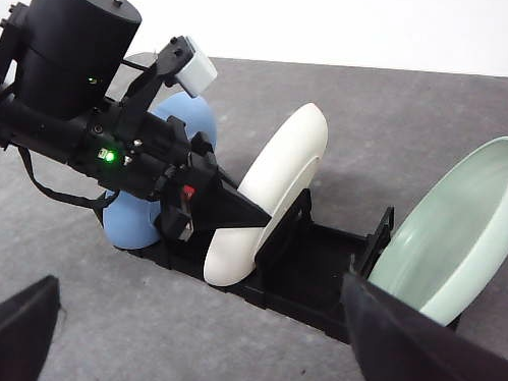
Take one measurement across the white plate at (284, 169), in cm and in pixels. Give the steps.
Real size ≈ 18.0 cm
Edge pixels: (208, 283), (321, 113)
Size in the image = √((321 - 208)² + (283 - 113)²) = 204 px
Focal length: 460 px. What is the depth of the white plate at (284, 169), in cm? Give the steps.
Depth = focal length × real size / size in the image = 460 × 18.0 / 204 = 40.6 cm
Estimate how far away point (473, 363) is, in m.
0.079
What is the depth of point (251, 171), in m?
0.369
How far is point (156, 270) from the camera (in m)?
0.554
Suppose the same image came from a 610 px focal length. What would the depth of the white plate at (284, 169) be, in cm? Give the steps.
Depth = focal length × real size / size in the image = 610 × 18.0 / 204 = 53.8 cm
